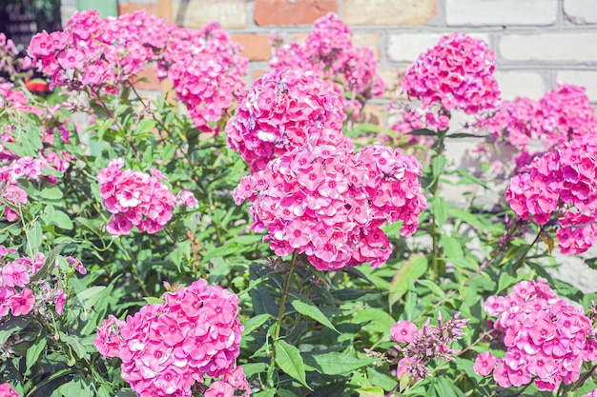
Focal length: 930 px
Prompt: What's the depth to the pink phlox flower cluster at 334,203? (Unit: feet)
Response: 3.6 feet from the camera.

Prompt: Tell me how far into the scene the green stem at 433,219 sits, measured from the camera. (Unit: feet)
Response: The green stem at 433,219 sits about 5.1 feet away.

Prompt: Compute the real length of the pink phlox flower cluster at 334,203. (Unit: feet)
Response: About 0.7 feet, I think.

